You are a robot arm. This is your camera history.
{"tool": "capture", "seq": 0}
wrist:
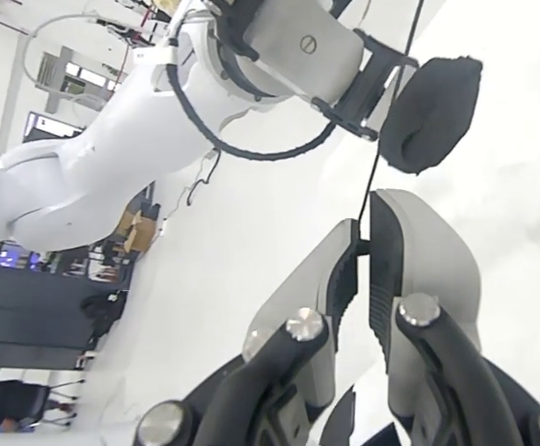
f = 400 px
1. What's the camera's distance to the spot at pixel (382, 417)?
0.75 m
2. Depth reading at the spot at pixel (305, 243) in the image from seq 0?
2.01 m
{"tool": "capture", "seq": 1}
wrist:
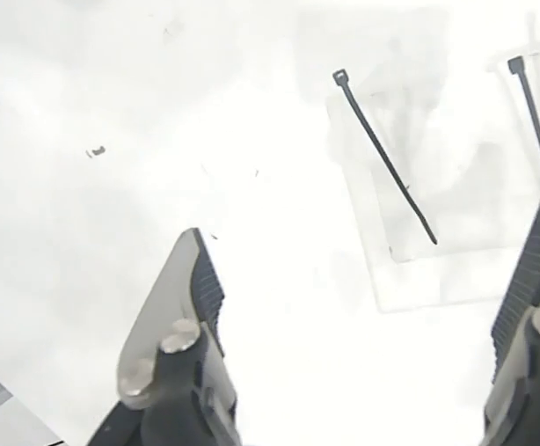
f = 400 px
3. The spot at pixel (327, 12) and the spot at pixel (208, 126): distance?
0.08 m
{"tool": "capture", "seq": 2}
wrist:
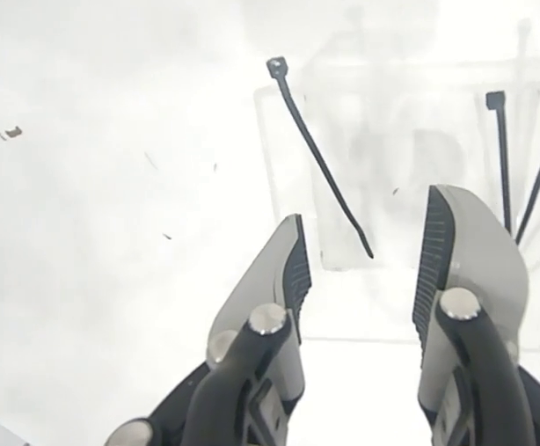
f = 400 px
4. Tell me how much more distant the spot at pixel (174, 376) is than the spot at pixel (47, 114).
0.06 m
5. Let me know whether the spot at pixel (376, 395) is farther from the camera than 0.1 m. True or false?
true
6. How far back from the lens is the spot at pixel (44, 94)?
0.19 m
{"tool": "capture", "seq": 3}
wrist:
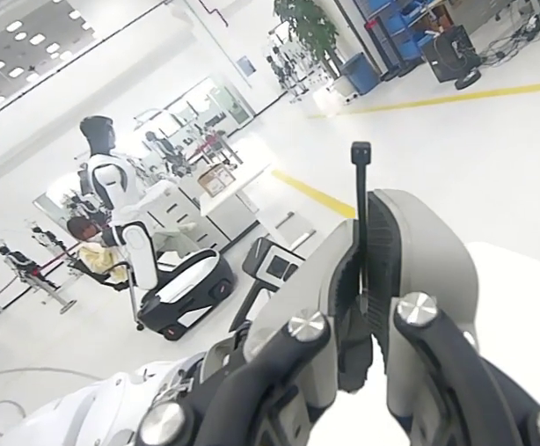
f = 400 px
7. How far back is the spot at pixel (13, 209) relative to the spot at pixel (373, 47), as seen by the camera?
2.78 m
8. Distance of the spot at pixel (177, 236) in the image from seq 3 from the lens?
3.60 m
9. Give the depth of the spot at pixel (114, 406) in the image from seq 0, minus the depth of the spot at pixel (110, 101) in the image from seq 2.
3.90 m
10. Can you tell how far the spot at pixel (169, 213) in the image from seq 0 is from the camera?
4.57 m
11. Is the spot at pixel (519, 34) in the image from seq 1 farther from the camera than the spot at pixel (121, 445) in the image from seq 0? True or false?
false
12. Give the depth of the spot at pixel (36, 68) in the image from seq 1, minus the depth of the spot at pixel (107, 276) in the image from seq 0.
-4.99 m
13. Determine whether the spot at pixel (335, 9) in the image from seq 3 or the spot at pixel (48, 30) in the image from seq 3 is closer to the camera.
the spot at pixel (335, 9) in the image from seq 3
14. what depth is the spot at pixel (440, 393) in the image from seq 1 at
0.21 m
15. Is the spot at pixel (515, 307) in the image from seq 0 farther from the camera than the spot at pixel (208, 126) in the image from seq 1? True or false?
true
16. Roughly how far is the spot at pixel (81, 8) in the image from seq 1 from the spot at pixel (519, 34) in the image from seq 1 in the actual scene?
0.20 m
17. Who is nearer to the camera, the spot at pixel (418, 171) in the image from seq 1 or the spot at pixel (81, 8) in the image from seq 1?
the spot at pixel (418, 171) in the image from seq 1
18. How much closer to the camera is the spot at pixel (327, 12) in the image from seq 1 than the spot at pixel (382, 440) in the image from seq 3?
0.31 m
